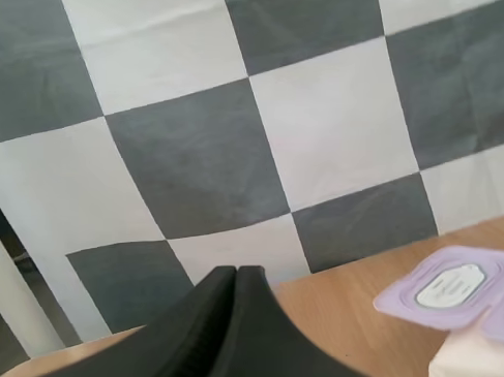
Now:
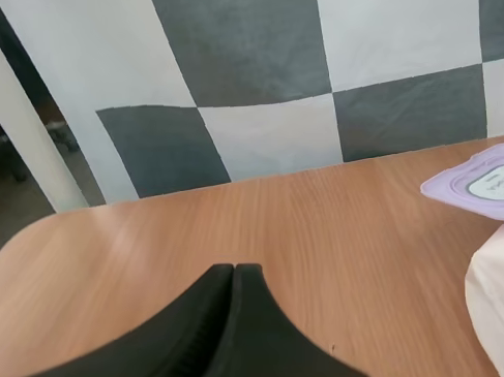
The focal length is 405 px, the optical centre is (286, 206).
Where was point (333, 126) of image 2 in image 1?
[296, 242]
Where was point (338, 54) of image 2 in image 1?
[291, 178]
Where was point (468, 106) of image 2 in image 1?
[415, 210]
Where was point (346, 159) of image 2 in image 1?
[313, 270]
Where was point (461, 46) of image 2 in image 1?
[397, 159]
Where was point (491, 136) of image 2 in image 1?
[441, 234]
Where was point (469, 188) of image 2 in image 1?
[417, 298]
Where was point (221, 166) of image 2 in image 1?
hidden
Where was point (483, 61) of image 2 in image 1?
[420, 169]
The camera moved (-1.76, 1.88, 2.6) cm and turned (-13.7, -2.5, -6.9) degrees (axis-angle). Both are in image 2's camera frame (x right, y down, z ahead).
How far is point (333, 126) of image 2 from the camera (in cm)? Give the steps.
In image 1: (296, 242)
Lens distortion: small
Corrected for the turn = (296, 242) rotated by (13.7, 2.5, 6.9) degrees = (315, 147)
Shift in y = 147 - 126 = 21 px
Pixels from centre = 147 - 206 = -59 px
Depth = (focal length * move down - pixels from centre * move ahead) / shift = (405 * 1.88 - (-59) * 2.6) / 21 = (761.4 - (-153.4)) / 21 = 914.8 / 21 = 43.6 cm
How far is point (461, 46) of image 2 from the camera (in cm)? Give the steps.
In image 1: (397, 159)
Lens distortion: small
Corrected for the turn = (397, 159) rotated by (13.7, 2.5, 6.9) degrees = (434, 71)
Shift in x = 434 - 461 = -27 px
Pixels from centre = 434 - 286 = 148 px
Depth = (focal length * move right - pixels from centre * move ahead) / shift = (405 * (-1.76) - 148 * 2.6) / (-27) = (-712.8 - 384.8) / (-27) = -1097.6 / (-27) = 40.7 cm
